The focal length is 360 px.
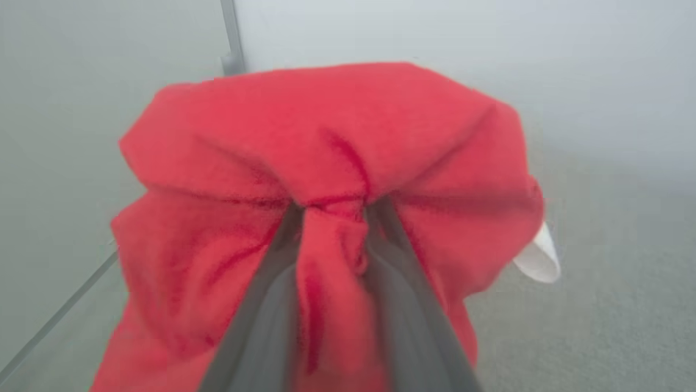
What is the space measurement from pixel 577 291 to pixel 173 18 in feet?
1.987

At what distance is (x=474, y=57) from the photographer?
48.3 cm

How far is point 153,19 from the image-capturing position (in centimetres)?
48.9

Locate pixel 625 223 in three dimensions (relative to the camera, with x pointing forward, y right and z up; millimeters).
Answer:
(321, 254, -26)

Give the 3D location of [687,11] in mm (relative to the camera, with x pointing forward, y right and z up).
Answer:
(338, 353, 191)

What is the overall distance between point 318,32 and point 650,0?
1.457ft

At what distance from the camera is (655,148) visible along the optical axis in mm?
440

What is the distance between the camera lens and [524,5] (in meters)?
0.411

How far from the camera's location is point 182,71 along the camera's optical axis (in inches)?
22.55

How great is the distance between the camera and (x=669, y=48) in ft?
1.200

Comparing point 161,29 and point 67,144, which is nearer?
point 67,144

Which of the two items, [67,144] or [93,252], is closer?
[67,144]

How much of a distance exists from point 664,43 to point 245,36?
0.642 meters

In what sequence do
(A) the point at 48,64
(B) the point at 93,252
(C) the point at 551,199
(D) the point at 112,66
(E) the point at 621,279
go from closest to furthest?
(E) the point at 621,279
(C) the point at 551,199
(A) the point at 48,64
(D) the point at 112,66
(B) the point at 93,252

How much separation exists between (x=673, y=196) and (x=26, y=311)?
87.0 centimetres

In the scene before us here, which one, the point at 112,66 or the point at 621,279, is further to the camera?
the point at 112,66

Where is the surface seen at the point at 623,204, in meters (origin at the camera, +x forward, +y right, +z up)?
(0.338, 0.266, -0.009)

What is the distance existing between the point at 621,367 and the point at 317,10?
0.571 metres

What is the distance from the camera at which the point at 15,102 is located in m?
0.375

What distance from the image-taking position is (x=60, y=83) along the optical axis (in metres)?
0.410

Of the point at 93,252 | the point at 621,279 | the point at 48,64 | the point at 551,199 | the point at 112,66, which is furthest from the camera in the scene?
the point at 93,252

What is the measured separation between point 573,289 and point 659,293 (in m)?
0.070

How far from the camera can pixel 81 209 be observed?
494 millimetres
